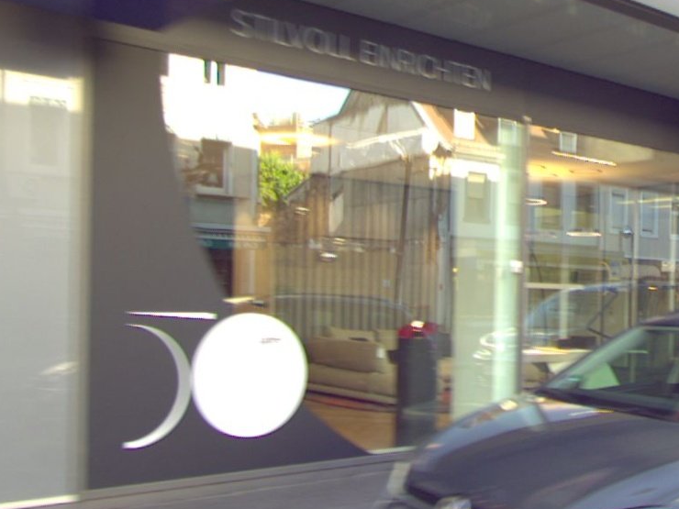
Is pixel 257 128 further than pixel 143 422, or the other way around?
pixel 257 128

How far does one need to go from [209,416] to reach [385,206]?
299 inches

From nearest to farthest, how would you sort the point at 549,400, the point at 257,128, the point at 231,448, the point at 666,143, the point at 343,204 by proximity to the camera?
the point at 549,400, the point at 231,448, the point at 666,143, the point at 257,128, the point at 343,204

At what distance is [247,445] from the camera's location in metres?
6.52

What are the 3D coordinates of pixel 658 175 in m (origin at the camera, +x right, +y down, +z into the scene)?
(4.44, -1.08, 12.34)

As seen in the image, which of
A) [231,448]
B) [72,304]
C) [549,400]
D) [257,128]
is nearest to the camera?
[549,400]

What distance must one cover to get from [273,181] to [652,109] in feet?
18.1

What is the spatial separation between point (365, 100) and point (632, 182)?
632cm

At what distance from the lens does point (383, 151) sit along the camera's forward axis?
37.0 feet

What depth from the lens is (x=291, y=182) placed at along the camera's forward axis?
1272 centimetres

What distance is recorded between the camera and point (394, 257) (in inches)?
540

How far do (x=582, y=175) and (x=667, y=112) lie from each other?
138 inches

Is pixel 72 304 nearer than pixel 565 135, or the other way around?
pixel 72 304

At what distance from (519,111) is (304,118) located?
2.30 metres

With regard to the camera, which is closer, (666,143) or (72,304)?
(72,304)

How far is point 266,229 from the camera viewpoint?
1287 cm

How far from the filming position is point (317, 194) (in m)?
13.0

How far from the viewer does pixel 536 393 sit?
14.5ft

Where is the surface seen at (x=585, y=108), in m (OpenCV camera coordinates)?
(2.31, -1.33, 8.43)

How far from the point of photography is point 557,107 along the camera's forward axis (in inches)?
323

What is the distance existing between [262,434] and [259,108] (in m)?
3.36

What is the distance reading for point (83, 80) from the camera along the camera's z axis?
19.5ft

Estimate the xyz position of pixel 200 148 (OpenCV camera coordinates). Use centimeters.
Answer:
(-165, -123, 1150)
